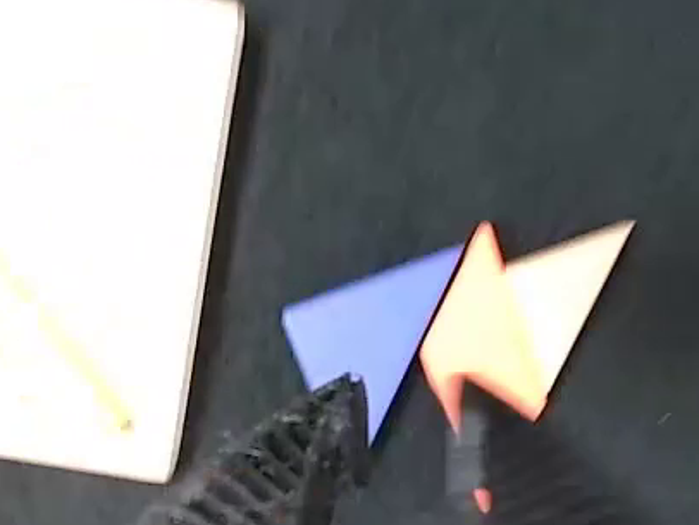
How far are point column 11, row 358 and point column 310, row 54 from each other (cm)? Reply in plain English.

Point column 11, row 358 and point column 310, row 54 are 11.0 cm apart.

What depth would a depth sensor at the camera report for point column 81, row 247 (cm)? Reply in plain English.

Measured from the camera, point column 81, row 247 is 20.7 cm away.

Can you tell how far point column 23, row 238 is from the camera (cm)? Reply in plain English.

Point column 23, row 238 has a depth from the camera of 20.8 cm.

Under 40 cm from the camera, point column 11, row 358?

yes

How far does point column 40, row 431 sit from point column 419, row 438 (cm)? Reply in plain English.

Straight-line distance, point column 419, row 438 to point column 40, row 431: 9.8 cm.

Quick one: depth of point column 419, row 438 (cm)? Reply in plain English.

Point column 419, row 438 appears at a camera distance of 20.8 cm.

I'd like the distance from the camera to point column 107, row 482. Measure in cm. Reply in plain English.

In camera coordinates, point column 107, row 482 has a depth of 21.1 cm.

